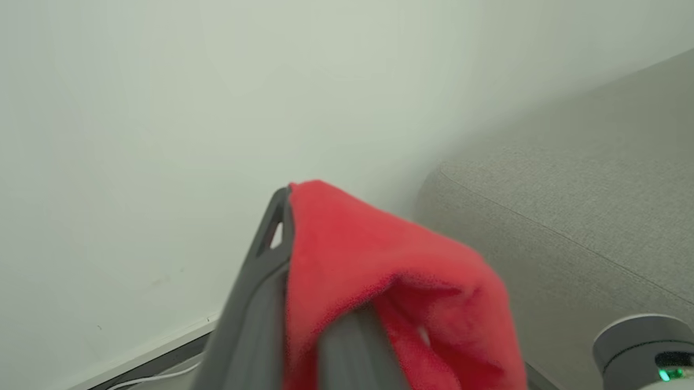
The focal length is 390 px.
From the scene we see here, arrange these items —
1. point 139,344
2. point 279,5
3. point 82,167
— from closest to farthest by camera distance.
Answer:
point 82,167, point 279,5, point 139,344

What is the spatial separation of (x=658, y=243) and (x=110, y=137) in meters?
0.66

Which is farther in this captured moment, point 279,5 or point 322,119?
point 322,119

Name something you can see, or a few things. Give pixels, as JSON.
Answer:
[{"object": "cloth", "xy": [411, 277]}]

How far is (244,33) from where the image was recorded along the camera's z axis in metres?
0.53

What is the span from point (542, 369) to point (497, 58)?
608 mm

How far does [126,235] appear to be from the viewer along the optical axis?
542 mm

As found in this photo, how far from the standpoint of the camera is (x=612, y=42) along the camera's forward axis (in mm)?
1076

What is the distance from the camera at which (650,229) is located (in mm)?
462

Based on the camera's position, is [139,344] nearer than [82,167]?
No

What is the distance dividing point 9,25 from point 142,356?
0.55 meters

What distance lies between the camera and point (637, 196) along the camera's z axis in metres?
0.50

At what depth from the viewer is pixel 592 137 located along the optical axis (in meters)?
0.62

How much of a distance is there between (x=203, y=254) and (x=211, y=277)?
54 millimetres

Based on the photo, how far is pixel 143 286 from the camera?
593 mm

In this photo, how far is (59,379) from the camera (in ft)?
1.87

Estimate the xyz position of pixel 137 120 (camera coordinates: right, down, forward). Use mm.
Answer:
(-288, -102, 487)

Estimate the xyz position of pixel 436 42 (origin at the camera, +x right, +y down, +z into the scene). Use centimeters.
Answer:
(16.7, -28.8, 74.5)
